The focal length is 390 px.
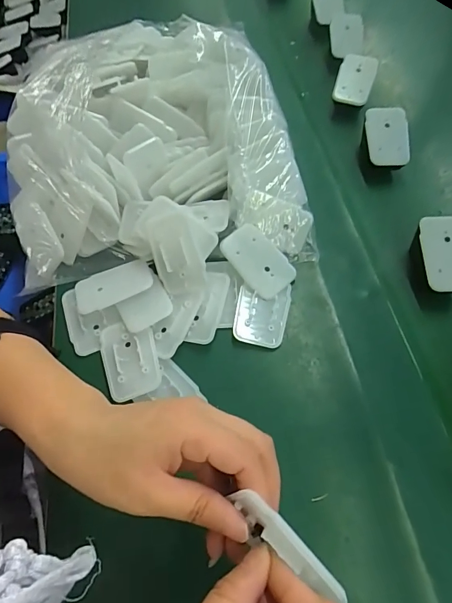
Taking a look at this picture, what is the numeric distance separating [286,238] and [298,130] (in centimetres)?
20.7

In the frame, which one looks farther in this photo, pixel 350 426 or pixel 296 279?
pixel 296 279

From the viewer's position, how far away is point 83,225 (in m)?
0.364

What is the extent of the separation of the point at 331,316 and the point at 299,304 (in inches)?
1.17

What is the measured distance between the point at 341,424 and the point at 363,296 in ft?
0.381

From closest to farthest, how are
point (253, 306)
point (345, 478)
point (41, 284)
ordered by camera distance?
point (345, 478) → point (253, 306) → point (41, 284)

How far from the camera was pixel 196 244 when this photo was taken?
1.092 feet

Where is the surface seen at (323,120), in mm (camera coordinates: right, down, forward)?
(120, -223, 481)

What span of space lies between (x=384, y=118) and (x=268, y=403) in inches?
12.32

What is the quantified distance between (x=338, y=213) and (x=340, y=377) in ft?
0.562

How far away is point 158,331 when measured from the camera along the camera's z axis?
0.332m

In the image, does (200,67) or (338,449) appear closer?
(338,449)

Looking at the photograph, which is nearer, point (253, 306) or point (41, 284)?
point (253, 306)

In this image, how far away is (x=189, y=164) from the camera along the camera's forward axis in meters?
0.367

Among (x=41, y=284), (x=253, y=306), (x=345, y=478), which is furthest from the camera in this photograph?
(x=41, y=284)

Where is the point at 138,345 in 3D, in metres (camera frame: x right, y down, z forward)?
(-0.071, 0.036, 0.321)

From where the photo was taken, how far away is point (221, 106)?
36.7cm

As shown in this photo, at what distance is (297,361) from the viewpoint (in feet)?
1.062

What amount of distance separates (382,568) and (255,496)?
0.129 metres

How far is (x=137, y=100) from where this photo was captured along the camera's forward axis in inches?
15.07

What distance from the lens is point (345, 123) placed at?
0.467 metres

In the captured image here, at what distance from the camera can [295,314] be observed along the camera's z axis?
34.4cm

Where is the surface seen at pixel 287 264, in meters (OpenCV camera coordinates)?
(0.056, -0.033, 0.358)
